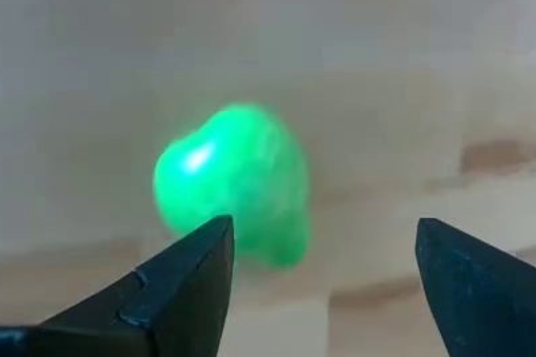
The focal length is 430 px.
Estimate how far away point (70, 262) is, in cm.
13.6
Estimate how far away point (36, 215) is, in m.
0.128
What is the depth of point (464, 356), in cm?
8.2
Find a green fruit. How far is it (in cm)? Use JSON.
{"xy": [231, 170], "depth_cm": 12.6}
